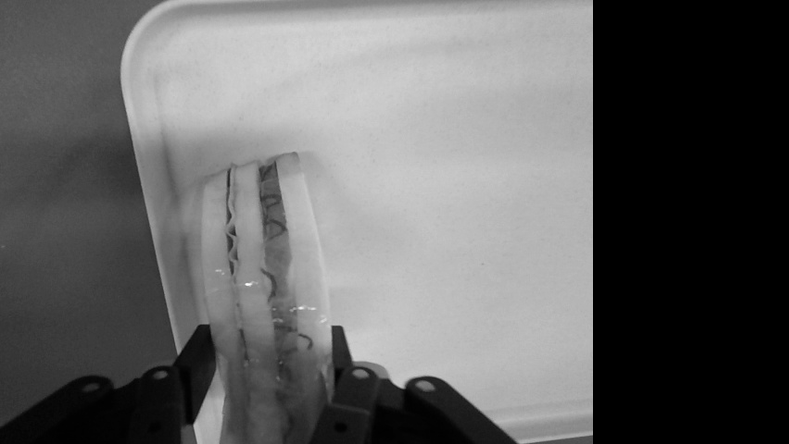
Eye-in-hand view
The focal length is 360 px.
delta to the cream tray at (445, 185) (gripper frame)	8.9 cm to the right, 6.9 cm up and 3.4 cm forward.
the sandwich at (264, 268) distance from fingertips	4.7 cm.
